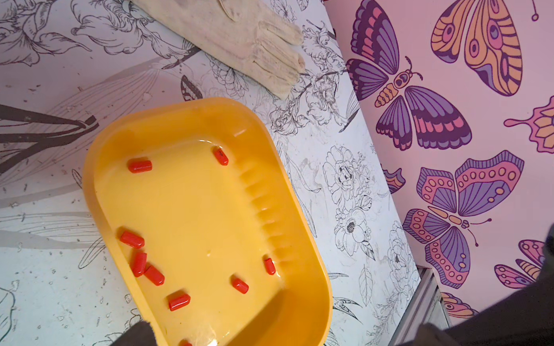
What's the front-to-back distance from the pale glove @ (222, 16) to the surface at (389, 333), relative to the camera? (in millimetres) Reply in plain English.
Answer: Around 84 mm, I think.
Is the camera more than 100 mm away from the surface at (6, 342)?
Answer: Yes
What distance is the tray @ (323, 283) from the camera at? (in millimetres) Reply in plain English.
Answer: 283 mm.
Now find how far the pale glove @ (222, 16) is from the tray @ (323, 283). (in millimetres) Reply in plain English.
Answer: Somewhere around 332 mm.
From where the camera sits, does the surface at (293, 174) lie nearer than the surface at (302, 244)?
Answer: No
